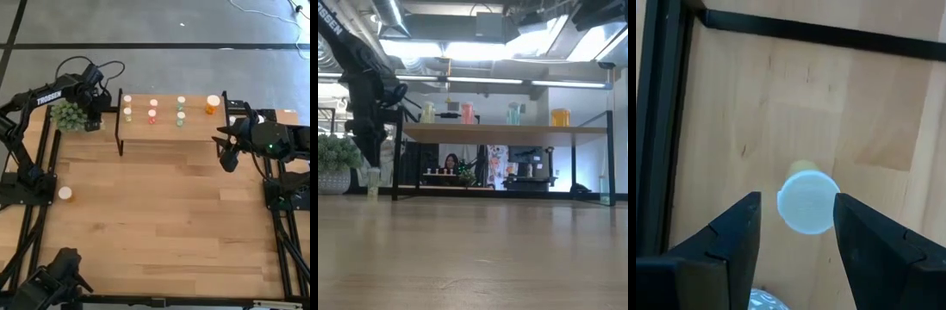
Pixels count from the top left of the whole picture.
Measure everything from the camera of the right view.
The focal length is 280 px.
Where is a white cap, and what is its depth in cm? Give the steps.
Position in the image: (806, 202)
Edges: (795, 230), (822, 172)
Span in pixels = sqrt((822 - 795)^2 + (230 - 172)^2) = 64 px
Physical span: about 2.8 cm
Distance = focal length * physical span / span in pixels = 280 * 2.8 / 64 = 12.2 cm
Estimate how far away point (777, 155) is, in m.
0.184
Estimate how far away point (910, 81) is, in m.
0.170
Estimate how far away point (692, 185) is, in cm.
19.2
